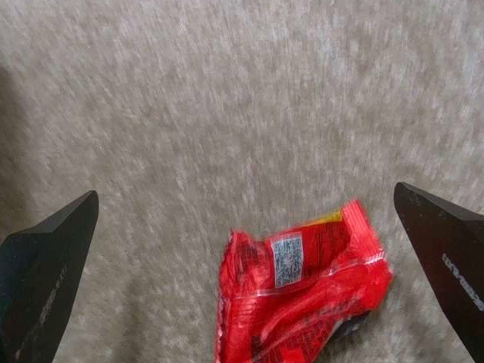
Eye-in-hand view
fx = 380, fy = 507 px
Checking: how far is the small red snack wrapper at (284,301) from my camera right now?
The camera is 0.135 metres from the small red snack wrapper at (284,301).
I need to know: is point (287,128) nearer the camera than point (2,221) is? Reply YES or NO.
NO.
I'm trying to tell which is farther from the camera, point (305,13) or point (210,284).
Point (305,13) is further away.
